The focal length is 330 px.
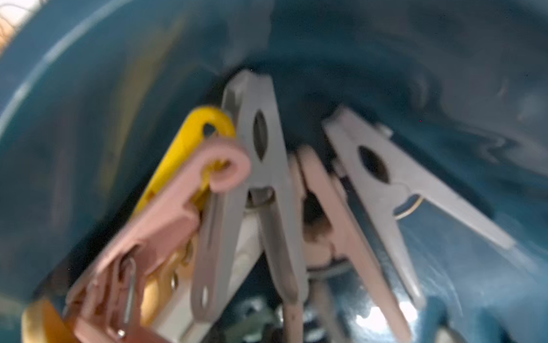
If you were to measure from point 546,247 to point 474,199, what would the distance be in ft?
0.07

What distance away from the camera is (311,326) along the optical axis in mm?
101

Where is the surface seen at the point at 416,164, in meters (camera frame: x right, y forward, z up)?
(0.037, 0.091, 0.002)

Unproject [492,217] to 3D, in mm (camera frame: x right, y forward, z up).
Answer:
(59, 98, -11)

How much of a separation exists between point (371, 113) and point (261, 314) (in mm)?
63

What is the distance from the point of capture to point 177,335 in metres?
0.09

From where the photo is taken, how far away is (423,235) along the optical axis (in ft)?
0.33

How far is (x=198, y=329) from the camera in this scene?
0.289 ft

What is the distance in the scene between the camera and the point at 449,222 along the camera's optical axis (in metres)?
0.10

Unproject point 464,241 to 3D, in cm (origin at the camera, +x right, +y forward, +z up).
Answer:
(5.3, 10.1, -1.8)

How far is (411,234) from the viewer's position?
0.10 metres

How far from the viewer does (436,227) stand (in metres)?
0.10

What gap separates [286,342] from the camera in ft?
0.32

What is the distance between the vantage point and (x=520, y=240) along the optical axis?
10.0cm
